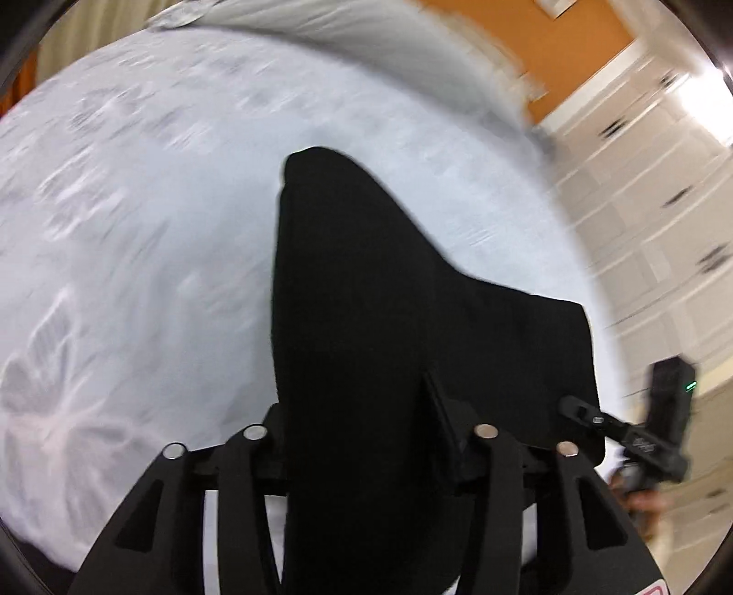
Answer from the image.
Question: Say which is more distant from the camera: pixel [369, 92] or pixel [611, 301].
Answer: pixel [611, 301]

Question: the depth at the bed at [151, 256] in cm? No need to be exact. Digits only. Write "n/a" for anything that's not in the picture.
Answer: 16

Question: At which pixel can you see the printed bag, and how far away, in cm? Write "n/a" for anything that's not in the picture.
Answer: n/a

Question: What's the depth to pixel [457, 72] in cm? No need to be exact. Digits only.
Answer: 66

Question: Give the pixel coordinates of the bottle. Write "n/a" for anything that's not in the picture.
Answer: n/a

